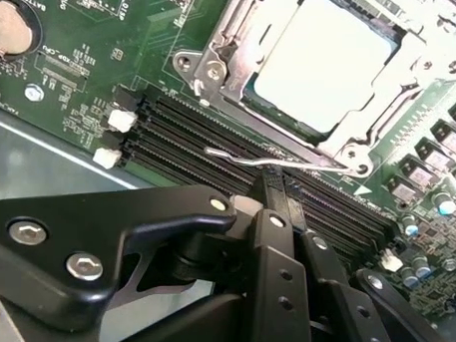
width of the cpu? 4.3 cm
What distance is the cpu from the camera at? 15.1 cm
